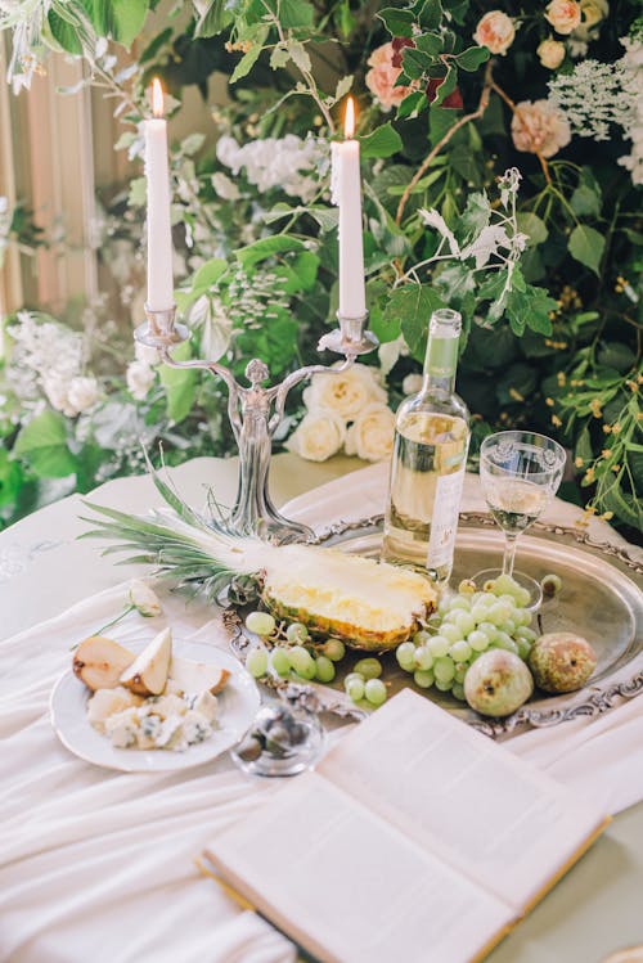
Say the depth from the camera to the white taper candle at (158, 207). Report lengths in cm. 148
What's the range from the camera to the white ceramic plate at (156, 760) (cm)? 136
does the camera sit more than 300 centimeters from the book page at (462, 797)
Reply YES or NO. NO
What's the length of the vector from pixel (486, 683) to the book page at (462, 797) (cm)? 12
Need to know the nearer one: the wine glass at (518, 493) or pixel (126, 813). pixel (126, 813)
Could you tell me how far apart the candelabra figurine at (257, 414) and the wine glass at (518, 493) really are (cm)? 28
